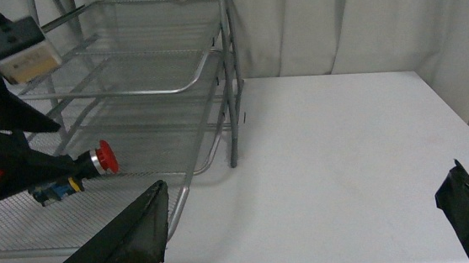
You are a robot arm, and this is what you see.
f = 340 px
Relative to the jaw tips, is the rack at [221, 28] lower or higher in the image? Higher.
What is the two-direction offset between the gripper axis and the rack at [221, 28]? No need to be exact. 7cm left and 8cm down.
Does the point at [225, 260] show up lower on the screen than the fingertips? Yes.
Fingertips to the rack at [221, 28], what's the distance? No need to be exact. Approximately 42cm.
